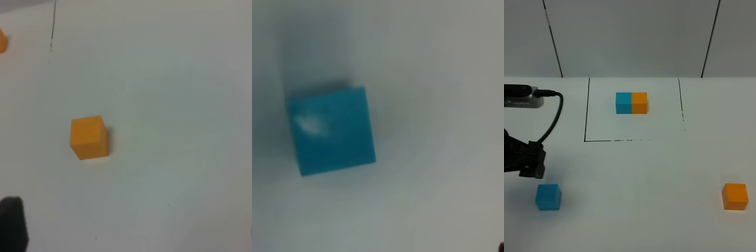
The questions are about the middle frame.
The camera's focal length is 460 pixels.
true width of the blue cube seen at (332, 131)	4.1 cm.
